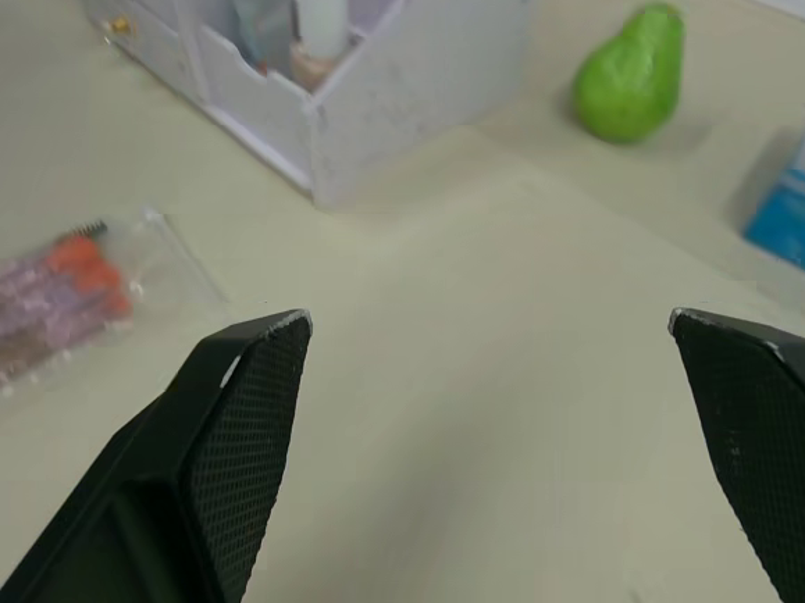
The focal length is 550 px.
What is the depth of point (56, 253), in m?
0.271
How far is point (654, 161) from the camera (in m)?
0.362
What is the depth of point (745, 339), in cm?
7.9
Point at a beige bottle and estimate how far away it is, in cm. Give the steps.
Position in the image: (320, 50)
Opposite edges: (298, 20), (348, 20)
Size in the image = 348 - 298 = 50 px
Actual size ≈ 2.5 cm
Distance from the camera = focal length * actual size / size in the image = 550 * 2.5 / 50 = 27.5 cm
